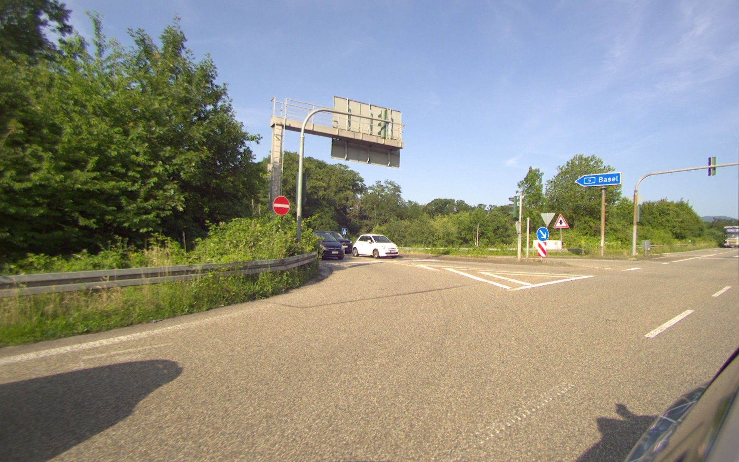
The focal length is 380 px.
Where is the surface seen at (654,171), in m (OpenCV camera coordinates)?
(19.92, -3.66, 26.21)

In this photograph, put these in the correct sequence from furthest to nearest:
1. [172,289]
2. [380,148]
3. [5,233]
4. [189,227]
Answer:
[380,148] > [189,227] > [5,233] > [172,289]

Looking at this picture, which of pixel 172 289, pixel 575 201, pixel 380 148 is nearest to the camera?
pixel 172 289

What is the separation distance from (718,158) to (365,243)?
75.3ft

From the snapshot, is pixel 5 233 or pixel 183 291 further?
pixel 5 233

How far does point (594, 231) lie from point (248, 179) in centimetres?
4211

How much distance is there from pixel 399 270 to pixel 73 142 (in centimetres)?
1107

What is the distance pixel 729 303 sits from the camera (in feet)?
26.6

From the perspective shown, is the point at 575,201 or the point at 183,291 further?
the point at 575,201

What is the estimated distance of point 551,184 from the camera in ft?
152

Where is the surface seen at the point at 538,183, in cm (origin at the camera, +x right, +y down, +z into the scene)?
(1896, -458, 4173)

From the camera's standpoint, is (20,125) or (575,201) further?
(575,201)

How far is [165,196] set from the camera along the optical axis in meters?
10.8

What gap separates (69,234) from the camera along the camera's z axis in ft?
31.9

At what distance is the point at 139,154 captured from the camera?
38.2 feet

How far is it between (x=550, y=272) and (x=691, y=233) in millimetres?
66864

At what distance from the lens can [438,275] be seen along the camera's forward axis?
1337 centimetres

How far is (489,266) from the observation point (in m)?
17.0

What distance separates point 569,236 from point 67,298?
137 ft

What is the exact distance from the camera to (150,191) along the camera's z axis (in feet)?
37.3

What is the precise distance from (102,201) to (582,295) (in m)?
12.7

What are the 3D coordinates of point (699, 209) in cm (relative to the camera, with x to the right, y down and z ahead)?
(6234, -302, 7121)

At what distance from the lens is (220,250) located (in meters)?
10.0
